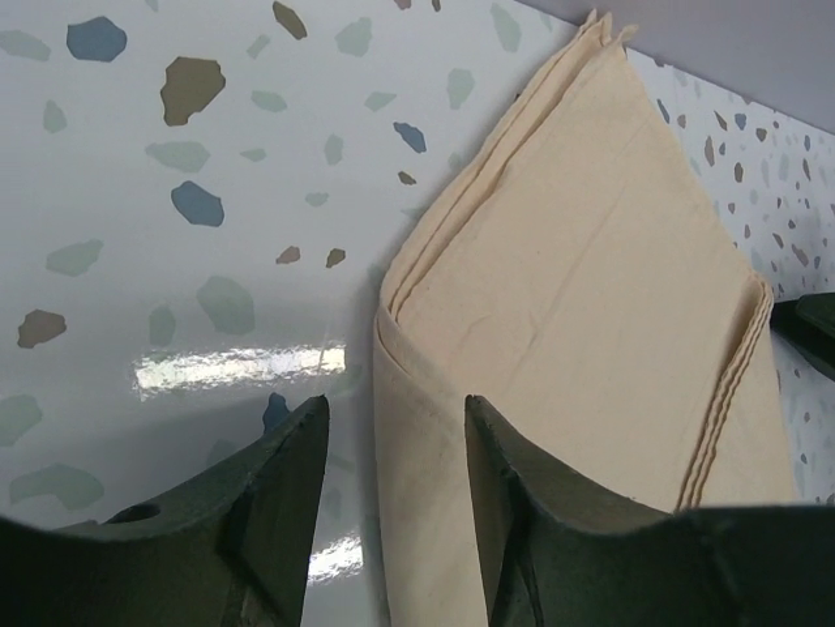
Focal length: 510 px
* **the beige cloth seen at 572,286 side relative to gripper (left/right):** right
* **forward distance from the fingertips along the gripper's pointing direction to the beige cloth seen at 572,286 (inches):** 3.6
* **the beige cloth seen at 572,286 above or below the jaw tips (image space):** above
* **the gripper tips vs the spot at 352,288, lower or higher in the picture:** lower
